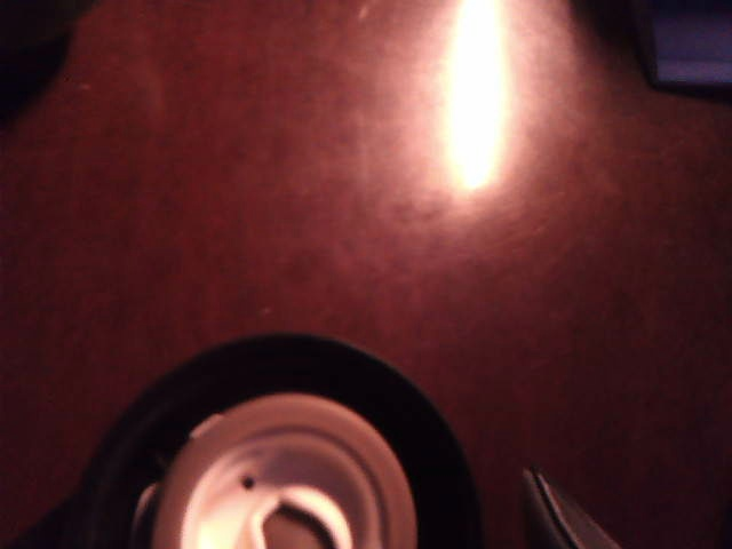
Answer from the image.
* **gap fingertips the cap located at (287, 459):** 0.014m
